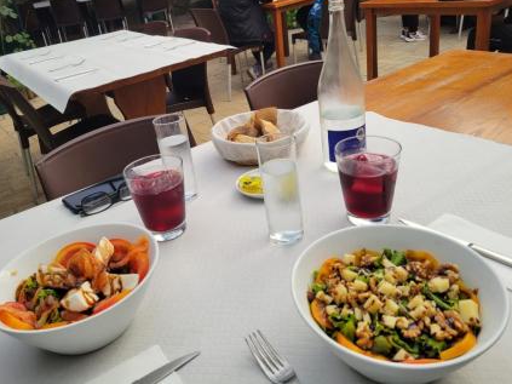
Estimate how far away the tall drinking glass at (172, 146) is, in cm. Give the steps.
Endpoints: (167, 113), (188, 200)
Actual size: about 20.3 cm
Apparent size = sqrt((188 - 167)^2 + (200 - 113)^2) = 89 px
Focal length: about 450 px
Depth = focal length * actual size / apparent size = 450 * 20.3 / 89 = 102.6 cm
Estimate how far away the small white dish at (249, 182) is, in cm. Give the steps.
Endpoints: (255, 169), (255, 199)
Actual size: about 6.3 cm
Apparent size = 199 - 169 = 30 px
Depth = focal length * actual size / apparent size = 450 * 6.3 / 30 = 94.5 cm
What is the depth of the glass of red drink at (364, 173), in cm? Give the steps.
Endpoints: (368, 134), (368, 224)
Actual size: about 15.1 cm
Apparent size = 224 - 134 = 90 px
Depth = focal length * actual size / apparent size = 450 * 15.1 / 90 = 75.5 cm
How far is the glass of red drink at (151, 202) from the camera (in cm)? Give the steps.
Endpoints: (158, 154), (158, 241)
Actual size: about 16.0 cm
Apparent size = 241 - 154 = 87 px
Depth = focal length * actual size / apparent size = 450 * 16.0 / 87 = 82.8 cm
